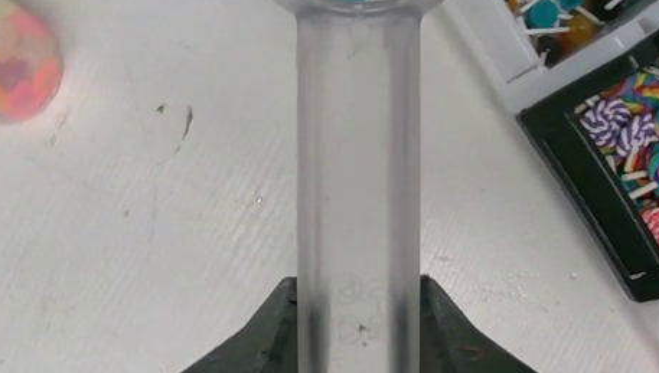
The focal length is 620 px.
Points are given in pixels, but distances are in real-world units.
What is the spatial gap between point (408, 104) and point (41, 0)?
0.976 ft

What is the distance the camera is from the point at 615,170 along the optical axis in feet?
1.08

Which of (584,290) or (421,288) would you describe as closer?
(421,288)

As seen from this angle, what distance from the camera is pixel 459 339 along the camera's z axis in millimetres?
100

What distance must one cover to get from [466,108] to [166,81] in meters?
0.17

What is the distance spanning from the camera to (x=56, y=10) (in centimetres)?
35.1

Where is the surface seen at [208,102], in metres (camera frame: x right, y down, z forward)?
(-0.066, -0.046, 0.350)

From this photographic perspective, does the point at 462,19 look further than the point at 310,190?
Yes

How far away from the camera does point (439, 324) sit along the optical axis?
107 mm

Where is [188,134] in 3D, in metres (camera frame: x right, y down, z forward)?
(-0.077, -0.028, 0.349)

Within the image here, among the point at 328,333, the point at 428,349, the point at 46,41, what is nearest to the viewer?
the point at 428,349

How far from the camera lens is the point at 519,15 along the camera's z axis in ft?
1.05

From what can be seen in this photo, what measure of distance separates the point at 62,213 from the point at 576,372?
303 millimetres

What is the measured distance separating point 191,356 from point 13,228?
0.389 feet

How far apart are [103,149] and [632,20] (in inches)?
10.80

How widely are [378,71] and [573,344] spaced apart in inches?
11.26

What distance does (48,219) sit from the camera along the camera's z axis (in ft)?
1.14

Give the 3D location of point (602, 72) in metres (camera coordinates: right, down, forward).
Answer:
(0.125, -0.052, 0.280)

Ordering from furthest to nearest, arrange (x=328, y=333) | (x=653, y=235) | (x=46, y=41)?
(x=46, y=41), (x=653, y=235), (x=328, y=333)

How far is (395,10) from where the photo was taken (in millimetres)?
121

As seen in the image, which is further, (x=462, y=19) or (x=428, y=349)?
(x=462, y=19)

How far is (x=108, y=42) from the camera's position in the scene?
0.35 m

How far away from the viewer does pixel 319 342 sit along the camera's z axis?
0.396ft
